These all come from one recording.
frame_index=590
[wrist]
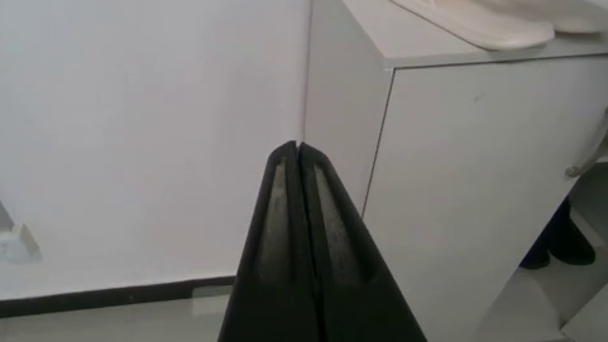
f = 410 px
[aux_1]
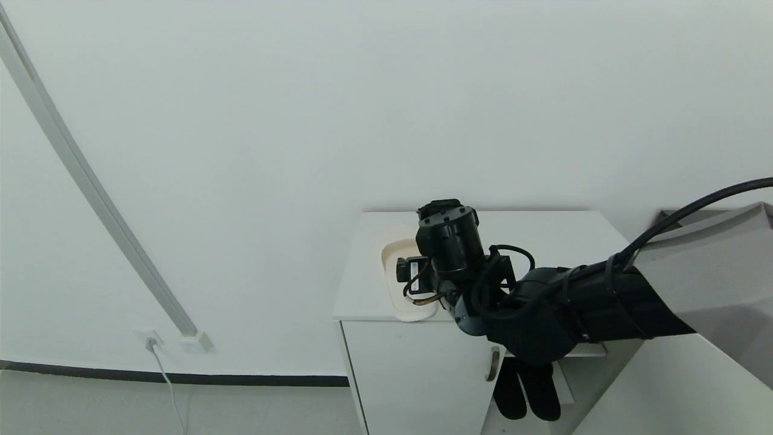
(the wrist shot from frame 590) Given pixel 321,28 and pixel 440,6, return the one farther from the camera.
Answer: pixel 321,28
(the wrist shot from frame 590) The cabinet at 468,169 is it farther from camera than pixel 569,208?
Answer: no
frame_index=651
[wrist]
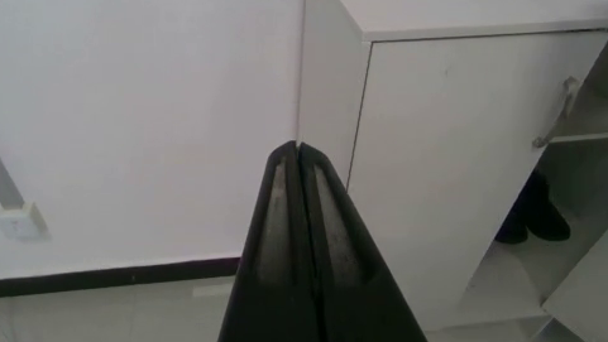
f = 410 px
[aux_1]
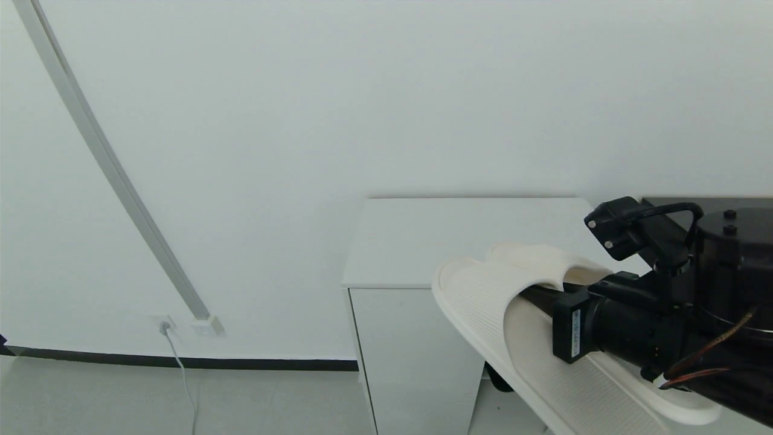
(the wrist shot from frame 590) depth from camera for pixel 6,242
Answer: 58.3 cm
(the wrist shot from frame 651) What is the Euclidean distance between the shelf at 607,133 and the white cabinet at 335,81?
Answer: 37.8 cm
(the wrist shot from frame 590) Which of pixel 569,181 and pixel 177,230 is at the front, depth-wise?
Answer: pixel 569,181
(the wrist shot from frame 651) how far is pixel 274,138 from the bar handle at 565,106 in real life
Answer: 37.8 cm
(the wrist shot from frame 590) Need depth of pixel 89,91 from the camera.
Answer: 48.2 cm
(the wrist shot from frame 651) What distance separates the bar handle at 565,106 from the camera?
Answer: 39.3 cm
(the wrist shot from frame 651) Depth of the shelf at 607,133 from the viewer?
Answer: 54.7 cm
